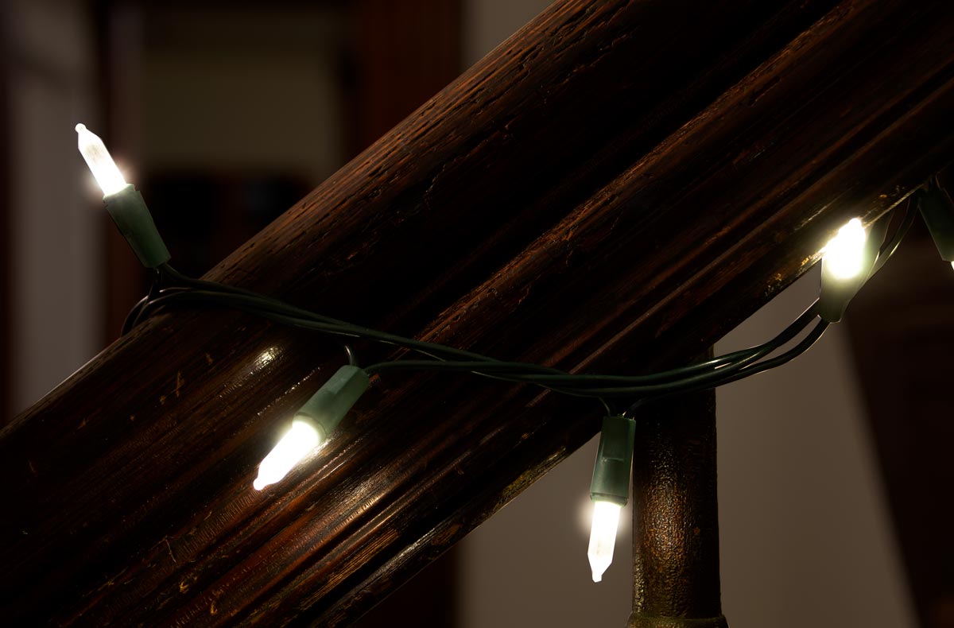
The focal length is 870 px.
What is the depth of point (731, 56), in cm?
25.2
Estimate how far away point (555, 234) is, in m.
0.254
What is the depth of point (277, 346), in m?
0.257
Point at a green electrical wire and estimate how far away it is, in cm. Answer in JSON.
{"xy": [495, 369], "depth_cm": 24.4}
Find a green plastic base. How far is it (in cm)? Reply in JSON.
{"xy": [614, 461], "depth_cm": 24.8}
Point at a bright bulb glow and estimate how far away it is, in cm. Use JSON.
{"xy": [603, 536], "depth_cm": 25.5}
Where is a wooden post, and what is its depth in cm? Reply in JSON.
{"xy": [676, 517], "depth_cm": 25.9}
